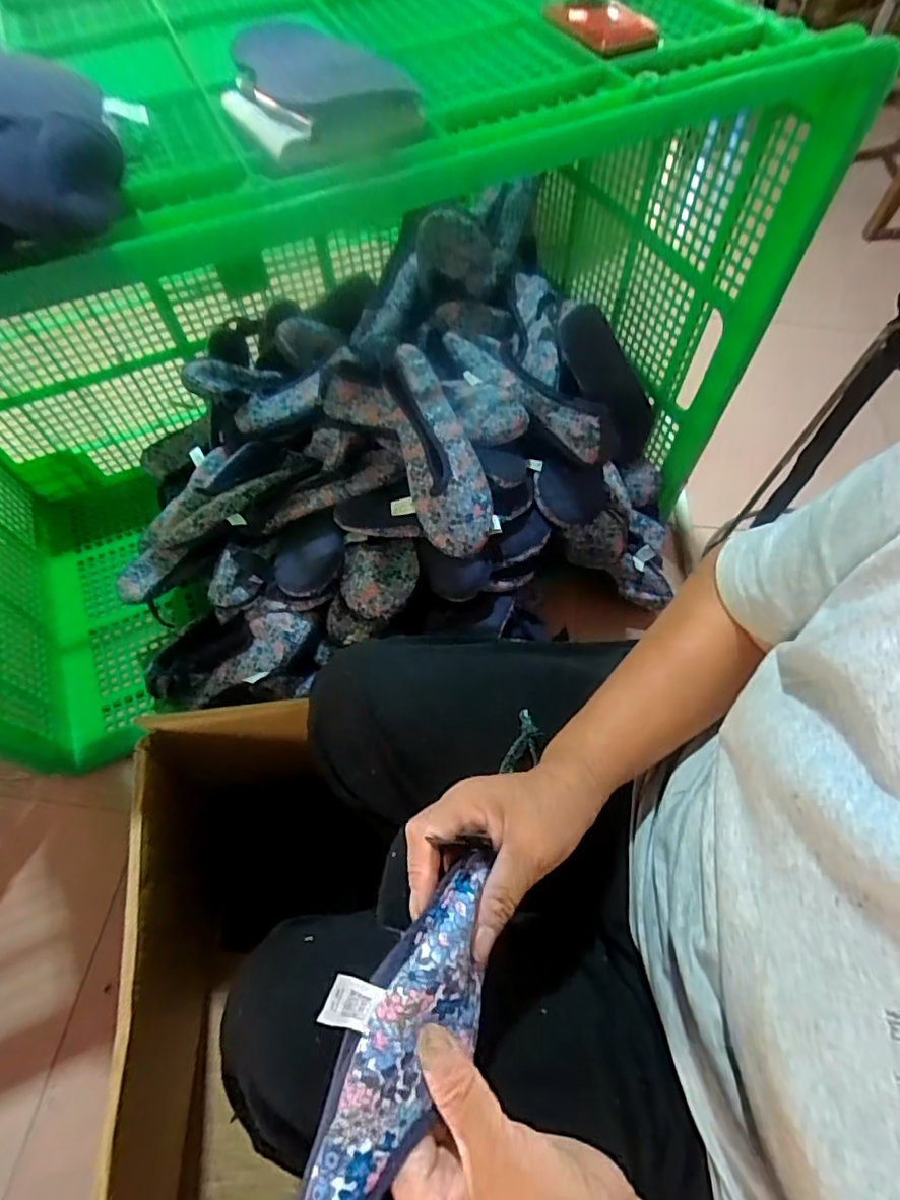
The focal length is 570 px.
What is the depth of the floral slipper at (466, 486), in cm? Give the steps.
Edge pixels: (401, 345), (471, 557)
Physical span across the line of sight ≈ 28.3 cm
Span in the image = √((471 - 401)² + (557 - 345)²) = 223 px
Distance from the camera = focal length · physical span / span in the image = 570 · 28.3 / 223 = 72.3 cm
